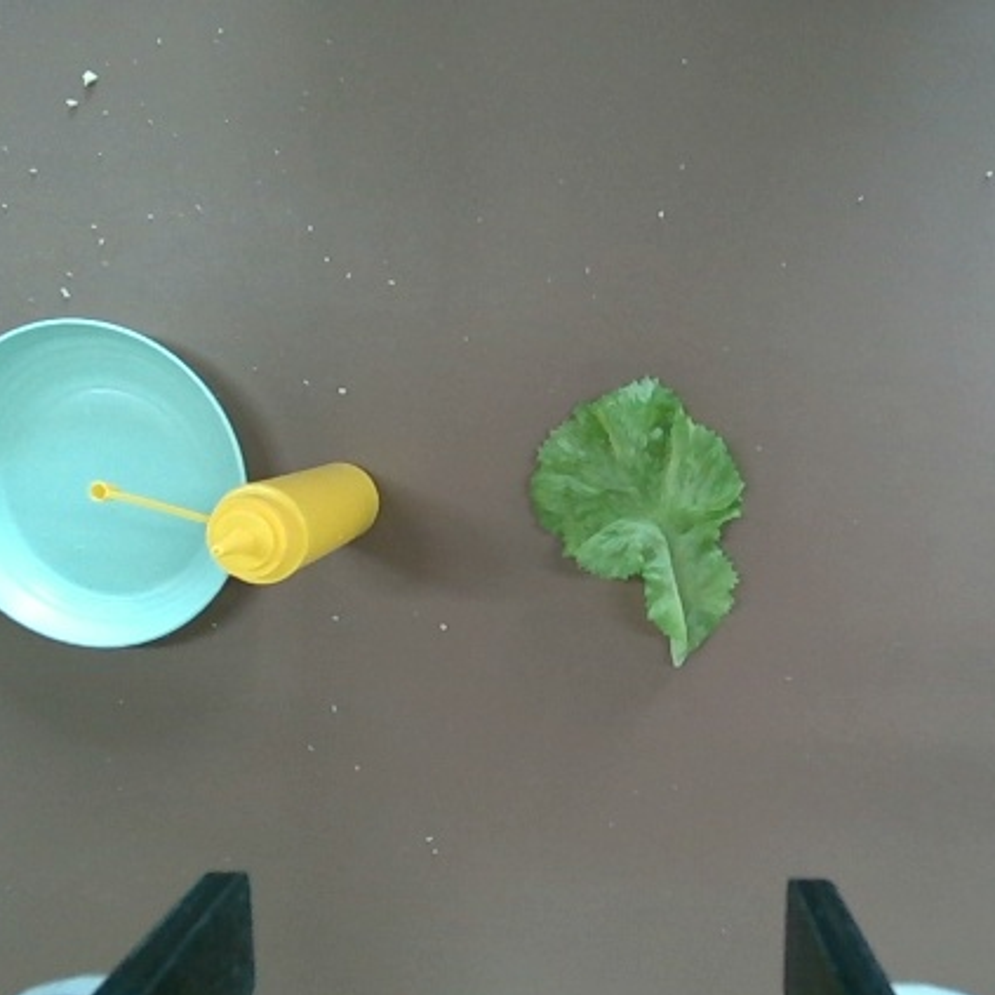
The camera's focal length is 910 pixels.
1. In the horizontal range covered by the lettuce leaf and the yellow squeeze bottle located at (276, 528), is the lettuce leaf at the right or left end?
right
2. If the camera pans left, does the yellow squeeze bottle located at (276, 528) leave the frame earlier or later than whatever is at the centre right now?
later
3. If the lettuce leaf is the target, is a rightward correction in the camera view the wrong move?
no
